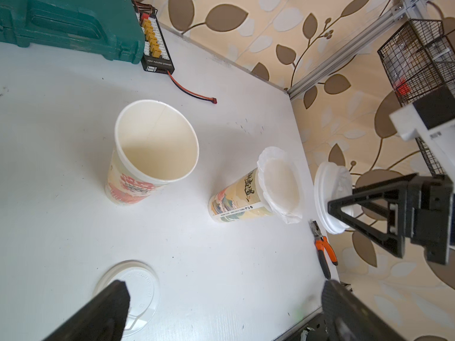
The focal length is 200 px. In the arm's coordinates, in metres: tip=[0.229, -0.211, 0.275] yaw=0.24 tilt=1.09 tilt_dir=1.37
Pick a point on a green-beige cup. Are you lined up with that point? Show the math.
Green-beige cup: pixel (234, 200)
Going straight down, the gripper lands at: (106, 285)
Error right in the image ~ 0.150 m
Error up in the image ~ 0.123 m
Image right, in the arm's axes = (cos(yaw), sin(yaw)) = (cos(0.24), sin(0.24)) = (0.971, 0.238)
Image up, in the arm's axes = (-sin(yaw), cos(yaw)) = (-0.238, 0.971)
Move = error right * image right + error up * image up = 0.150 * (0.971, 0.238) + 0.123 * (-0.238, 0.971) = (0.116, 0.155) m
Goal = tip + move = (0.229, -0.211) + (0.116, 0.155) = (0.345, -0.056) m
Length of the move = sqrt(0.116**2 + 0.155**2) = 0.194 m
Lined up (within 0.02 m)? 0.194 >= 0.02, so no
